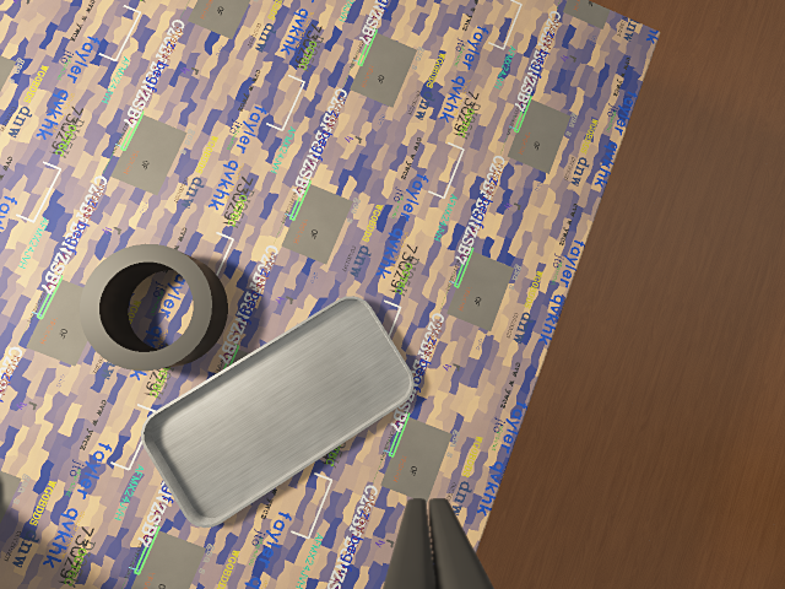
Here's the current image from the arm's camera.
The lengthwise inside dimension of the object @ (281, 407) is 23.0 cm.
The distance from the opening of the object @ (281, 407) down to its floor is 1.5 cm.
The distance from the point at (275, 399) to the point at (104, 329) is 15.5 cm.
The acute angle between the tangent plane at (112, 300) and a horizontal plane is 90 deg.
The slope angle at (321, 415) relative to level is 0 deg.
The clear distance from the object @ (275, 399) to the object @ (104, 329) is 2.3 cm.
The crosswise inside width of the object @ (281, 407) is 10.9 cm.
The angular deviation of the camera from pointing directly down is 7 deg.
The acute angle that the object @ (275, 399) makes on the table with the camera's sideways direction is 32 deg.
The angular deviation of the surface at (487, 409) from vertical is 90 deg.
